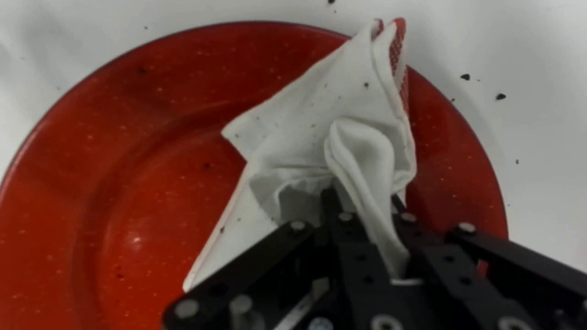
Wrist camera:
Input: In terms of distance from the camera, does the surface at column 409, row 41 exceed the surface at column 345, row 64? Reply YES or NO.
Output: YES.
Input: How far into the scene is the surface at column 237, row 142, counting from the camera (inches)? Round it. Just the number.
Output: 6
Input: what depth is the surface at column 303, row 182 at
Answer in inches. Round it. Just the number.
Output: 6
